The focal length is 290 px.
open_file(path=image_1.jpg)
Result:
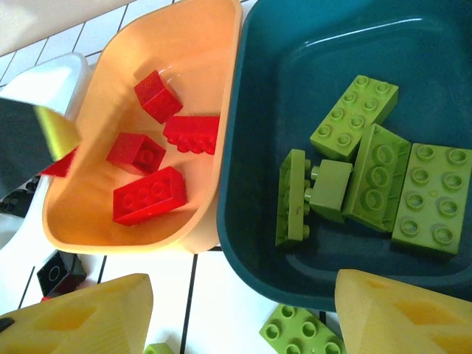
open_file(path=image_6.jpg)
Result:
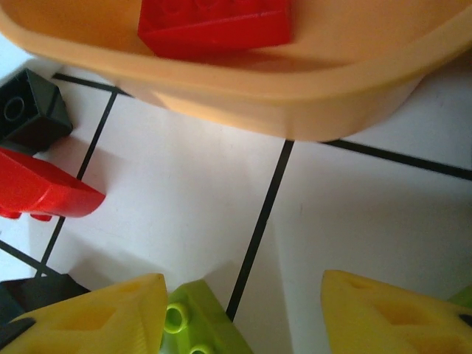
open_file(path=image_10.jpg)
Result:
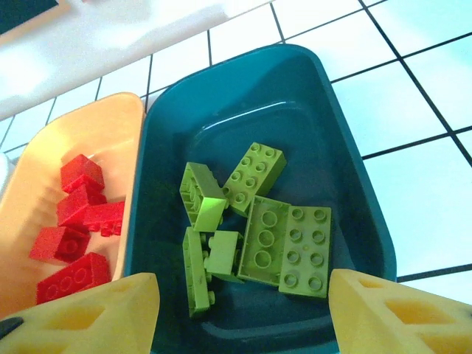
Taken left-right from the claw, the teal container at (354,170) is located 69 mm to the right.
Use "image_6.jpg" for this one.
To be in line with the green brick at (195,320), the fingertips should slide 16 mm to the left.
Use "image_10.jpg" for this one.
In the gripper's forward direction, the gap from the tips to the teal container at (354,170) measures 93 mm.
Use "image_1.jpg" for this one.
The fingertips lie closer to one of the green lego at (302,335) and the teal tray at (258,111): the green lego.
